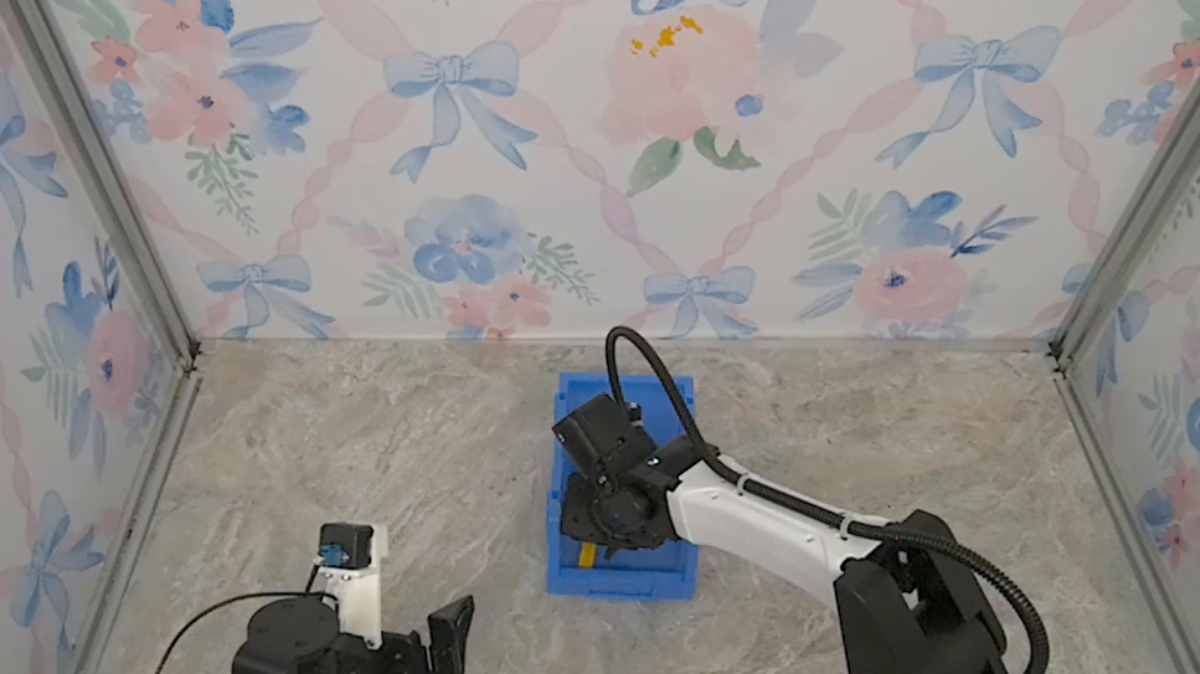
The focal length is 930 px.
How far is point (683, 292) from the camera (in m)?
1.205
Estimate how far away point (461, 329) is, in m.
1.243
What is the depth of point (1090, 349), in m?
1.223
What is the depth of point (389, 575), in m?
1.013
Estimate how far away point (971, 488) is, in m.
1.084
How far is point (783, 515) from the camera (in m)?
0.664
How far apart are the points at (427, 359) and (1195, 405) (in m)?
0.901
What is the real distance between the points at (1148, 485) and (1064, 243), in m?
0.307
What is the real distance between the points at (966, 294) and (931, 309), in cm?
4.5
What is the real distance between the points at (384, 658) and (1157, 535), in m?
0.924
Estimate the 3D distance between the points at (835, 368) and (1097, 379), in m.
0.339
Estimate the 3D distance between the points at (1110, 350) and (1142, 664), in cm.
42.7
